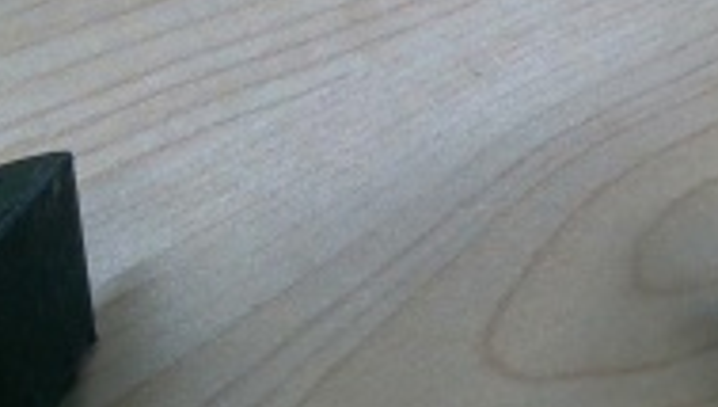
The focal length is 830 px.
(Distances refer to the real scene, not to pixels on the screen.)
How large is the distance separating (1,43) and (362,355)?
0.071 meters

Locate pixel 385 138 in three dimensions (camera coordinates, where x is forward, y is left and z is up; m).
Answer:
(0.115, -0.004, 0.009)

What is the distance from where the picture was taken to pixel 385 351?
103 millimetres

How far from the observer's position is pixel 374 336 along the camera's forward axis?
104 mm

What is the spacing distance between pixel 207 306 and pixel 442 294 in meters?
0.030

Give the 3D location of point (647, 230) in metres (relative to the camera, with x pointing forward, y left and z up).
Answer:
(0.110, -0.038, -0.004)

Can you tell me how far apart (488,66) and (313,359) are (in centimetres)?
4.9

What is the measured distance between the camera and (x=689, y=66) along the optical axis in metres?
0.120

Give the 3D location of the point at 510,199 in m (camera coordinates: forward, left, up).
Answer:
(0.111, -0.020, 0.000)

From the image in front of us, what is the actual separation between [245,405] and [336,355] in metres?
0.013

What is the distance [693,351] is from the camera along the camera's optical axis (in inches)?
4.05

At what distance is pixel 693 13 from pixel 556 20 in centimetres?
2.1

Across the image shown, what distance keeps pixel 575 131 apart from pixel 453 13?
0.084ft

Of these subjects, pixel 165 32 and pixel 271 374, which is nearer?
pixel 271 374

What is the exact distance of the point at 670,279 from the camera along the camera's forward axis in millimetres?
107

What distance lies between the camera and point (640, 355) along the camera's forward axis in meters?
0.102

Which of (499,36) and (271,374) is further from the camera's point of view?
(499,36)

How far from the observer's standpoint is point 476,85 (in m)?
0.119

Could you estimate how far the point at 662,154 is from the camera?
0.375 ft

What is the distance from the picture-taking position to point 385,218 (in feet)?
0.362
